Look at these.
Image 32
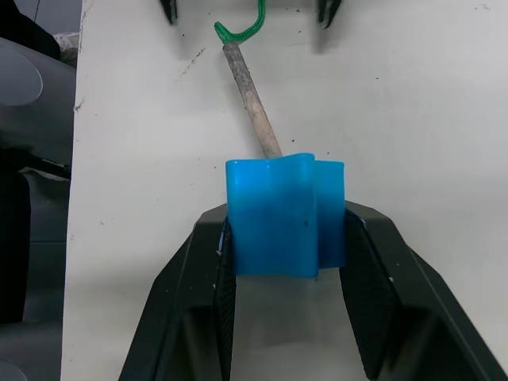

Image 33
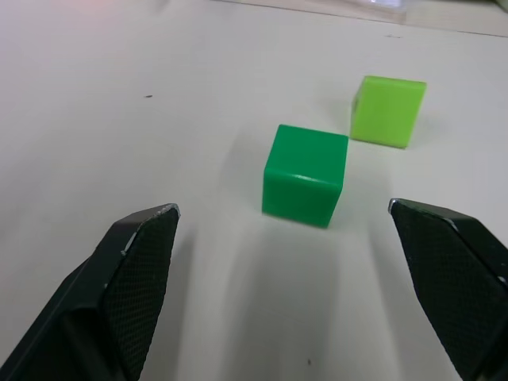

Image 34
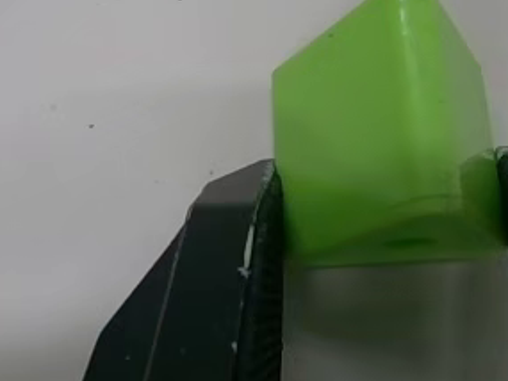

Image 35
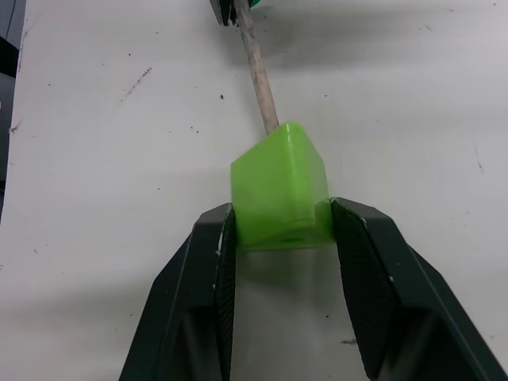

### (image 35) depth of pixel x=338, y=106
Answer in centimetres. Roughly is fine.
12

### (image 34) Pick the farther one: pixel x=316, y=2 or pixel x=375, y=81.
pixel x=316, y=2

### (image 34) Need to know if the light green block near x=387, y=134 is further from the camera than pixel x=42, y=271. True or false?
false

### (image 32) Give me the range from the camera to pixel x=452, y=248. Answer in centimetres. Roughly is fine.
10

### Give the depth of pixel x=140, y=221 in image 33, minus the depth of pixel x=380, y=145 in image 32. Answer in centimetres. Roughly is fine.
-3

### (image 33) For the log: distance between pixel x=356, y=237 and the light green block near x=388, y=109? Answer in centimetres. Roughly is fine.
7

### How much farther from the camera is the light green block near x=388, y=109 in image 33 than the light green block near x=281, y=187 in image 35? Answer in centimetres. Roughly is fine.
7

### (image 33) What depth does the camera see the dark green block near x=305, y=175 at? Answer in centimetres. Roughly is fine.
11

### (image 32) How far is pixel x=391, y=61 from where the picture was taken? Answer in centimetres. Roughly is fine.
12

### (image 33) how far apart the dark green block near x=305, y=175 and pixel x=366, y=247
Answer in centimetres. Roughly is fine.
4

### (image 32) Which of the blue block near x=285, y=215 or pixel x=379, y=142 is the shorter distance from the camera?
blue block near x=285, y=215

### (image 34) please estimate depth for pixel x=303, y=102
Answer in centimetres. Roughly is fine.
9

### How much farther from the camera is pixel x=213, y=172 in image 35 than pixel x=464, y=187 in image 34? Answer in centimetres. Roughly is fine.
3

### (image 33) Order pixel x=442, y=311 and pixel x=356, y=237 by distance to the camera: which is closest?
pixel x=442, y=311

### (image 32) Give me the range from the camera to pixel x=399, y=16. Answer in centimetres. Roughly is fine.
13

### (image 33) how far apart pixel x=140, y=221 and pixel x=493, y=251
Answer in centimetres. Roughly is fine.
8

